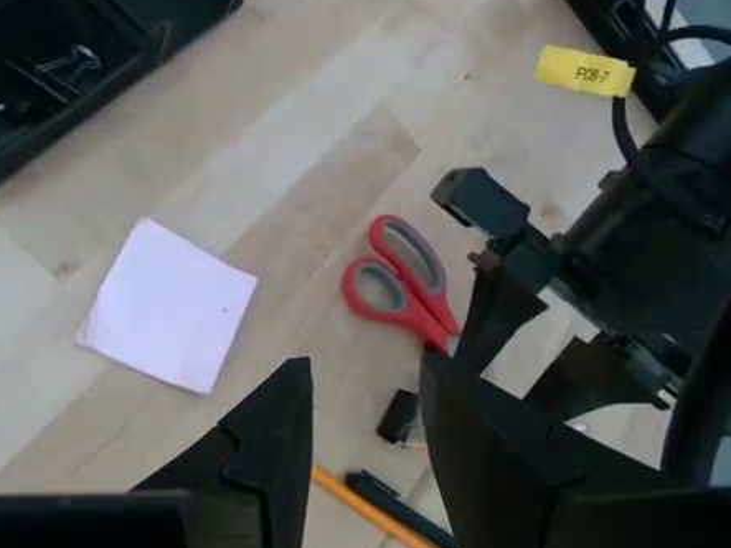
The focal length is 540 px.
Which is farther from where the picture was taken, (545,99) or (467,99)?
(545,99)

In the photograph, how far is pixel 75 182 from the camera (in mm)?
270

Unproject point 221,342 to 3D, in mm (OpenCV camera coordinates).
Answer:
(-80, 38, 291)

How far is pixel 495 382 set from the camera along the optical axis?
396 mm

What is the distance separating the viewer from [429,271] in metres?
0.380

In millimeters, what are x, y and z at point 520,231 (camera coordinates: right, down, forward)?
(70, -19, 251)

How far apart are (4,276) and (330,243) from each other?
186mm

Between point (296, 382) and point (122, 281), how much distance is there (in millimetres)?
216

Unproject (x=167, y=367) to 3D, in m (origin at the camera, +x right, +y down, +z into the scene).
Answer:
(-0.105, 0.049, 0.273)

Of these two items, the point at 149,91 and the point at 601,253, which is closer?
the point at 601,253

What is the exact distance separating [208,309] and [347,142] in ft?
0.513

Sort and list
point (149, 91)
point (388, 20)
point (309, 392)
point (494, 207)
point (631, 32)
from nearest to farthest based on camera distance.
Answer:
point (309, 392) < point (494, 207) < point (149, 91) < point (388, 20) < point (631, 32)

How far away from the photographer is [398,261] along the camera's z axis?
1.180ft

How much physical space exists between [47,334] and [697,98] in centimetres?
32.5

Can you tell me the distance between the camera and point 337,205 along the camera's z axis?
0.356m

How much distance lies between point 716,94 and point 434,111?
208 mm

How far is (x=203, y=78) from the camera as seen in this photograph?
325 millimetres

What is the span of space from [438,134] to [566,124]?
0.529 ft

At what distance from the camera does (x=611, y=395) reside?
10.64 inches

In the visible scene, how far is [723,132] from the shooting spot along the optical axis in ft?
0.796

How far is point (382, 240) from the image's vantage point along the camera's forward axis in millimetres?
359

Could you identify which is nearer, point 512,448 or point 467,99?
point 512,448

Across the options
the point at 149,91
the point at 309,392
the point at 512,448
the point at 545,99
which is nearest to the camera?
the point at 512,448
